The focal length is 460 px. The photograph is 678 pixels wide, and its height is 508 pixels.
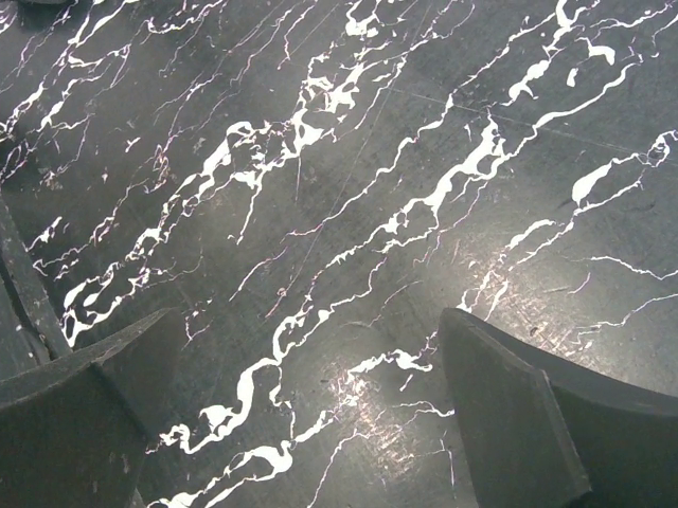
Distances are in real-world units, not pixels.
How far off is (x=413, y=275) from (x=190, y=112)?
0.21 meters

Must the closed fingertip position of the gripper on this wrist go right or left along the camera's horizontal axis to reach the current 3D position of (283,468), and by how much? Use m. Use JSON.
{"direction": "left", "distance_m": 0.024}

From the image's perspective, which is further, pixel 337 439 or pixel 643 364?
pixel 337 439

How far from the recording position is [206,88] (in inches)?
13.71

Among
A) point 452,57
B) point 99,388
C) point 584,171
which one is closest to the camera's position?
point 99,388

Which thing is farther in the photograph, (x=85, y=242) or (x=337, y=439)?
(x=85, y=242)

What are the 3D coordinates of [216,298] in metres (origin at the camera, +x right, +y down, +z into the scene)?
(-0.084, 0.031, 0.310)

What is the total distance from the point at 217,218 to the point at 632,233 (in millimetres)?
251

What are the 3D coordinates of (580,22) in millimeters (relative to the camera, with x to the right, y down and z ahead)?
(141, -135, 275)

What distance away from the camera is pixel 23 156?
396 millimetres

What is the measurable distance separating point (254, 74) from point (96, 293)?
205 millimetres

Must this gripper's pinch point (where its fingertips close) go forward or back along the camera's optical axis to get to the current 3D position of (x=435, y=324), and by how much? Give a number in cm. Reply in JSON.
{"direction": "forward", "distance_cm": 11.6}

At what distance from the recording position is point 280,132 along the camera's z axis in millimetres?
320

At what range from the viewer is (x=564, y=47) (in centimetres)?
27.5

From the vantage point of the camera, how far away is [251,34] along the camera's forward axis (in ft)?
1.13

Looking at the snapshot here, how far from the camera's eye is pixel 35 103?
40.5cm

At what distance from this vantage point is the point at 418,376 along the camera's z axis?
0.26 meters

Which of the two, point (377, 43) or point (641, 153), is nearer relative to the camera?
point (641, 153)

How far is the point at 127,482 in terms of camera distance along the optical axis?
10.3 centimetres

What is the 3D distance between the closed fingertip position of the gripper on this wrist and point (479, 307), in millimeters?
142

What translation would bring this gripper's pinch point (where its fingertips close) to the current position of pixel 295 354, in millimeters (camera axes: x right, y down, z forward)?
(-18, 42, 137)

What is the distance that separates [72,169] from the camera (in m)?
0.38

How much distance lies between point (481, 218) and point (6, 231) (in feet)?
1.29

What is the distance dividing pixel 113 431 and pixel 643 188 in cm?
26.8

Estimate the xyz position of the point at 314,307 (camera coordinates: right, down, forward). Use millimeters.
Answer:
(-16, 34, 288)

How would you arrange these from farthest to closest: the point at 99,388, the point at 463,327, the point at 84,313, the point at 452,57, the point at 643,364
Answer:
the point at 84,313 > the point at 452,57 > the point at 643,364 > the point at 463,327 > the point at 99,388

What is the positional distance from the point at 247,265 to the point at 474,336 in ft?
0.70
